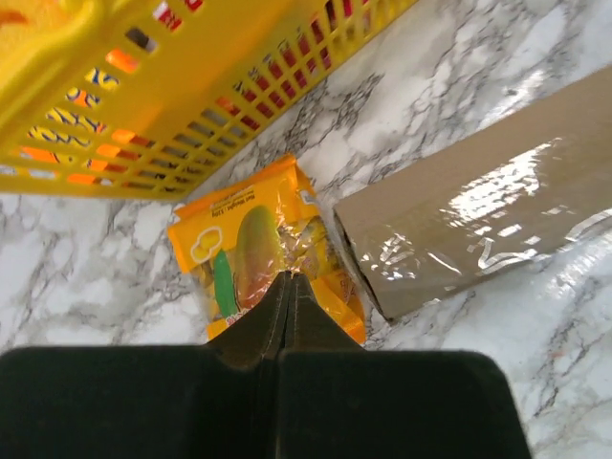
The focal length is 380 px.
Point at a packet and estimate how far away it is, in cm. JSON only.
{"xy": [258, 229], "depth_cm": 30.7}
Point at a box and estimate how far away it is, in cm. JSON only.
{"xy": [521, 188], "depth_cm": 15.7}
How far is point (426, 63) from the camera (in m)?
0.358
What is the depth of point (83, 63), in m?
0.172
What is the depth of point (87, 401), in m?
0.031
